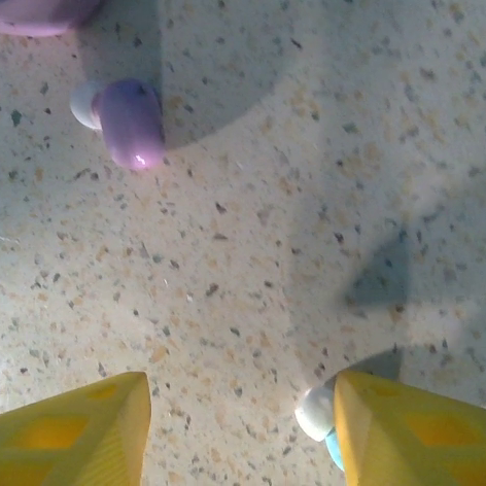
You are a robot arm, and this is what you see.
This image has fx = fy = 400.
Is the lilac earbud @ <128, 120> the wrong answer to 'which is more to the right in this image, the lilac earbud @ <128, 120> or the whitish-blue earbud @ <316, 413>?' yes
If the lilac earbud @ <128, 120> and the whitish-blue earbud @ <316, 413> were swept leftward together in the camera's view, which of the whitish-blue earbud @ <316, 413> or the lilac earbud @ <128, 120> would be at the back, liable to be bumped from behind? the whitish-blue earbud
